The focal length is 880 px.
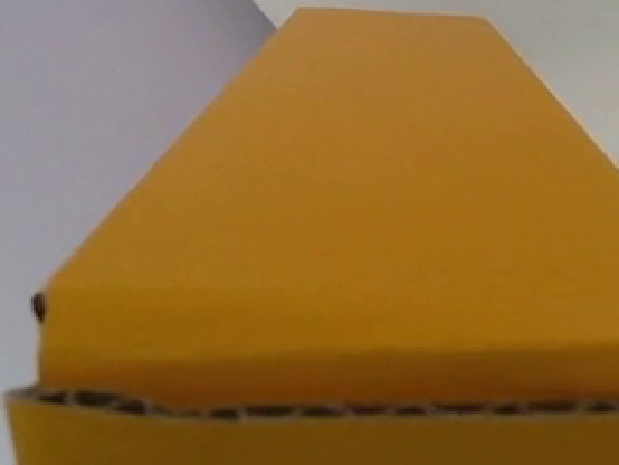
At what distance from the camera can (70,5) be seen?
0.75 m

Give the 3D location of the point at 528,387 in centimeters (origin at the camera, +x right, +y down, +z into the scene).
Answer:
(1.3, 0.9, 5.2)

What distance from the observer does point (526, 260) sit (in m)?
0.06

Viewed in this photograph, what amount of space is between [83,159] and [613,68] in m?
0.53

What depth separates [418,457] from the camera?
0.166 ft

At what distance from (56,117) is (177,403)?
745 mm

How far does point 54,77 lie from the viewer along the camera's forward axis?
757mm

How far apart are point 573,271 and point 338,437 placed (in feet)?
0.07

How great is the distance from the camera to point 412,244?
0.06 m

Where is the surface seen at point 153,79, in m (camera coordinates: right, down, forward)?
(-0.135, -0.135, 0.778)

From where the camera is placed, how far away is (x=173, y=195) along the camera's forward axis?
0.232ft

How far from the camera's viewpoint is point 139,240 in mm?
62

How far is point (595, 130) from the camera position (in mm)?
403

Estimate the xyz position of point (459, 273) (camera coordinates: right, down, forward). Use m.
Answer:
(0.010, 0.003, 0.059)

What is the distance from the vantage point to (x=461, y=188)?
7.4cm

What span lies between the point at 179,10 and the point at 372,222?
2.438 feet

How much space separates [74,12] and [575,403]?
0.76 metres
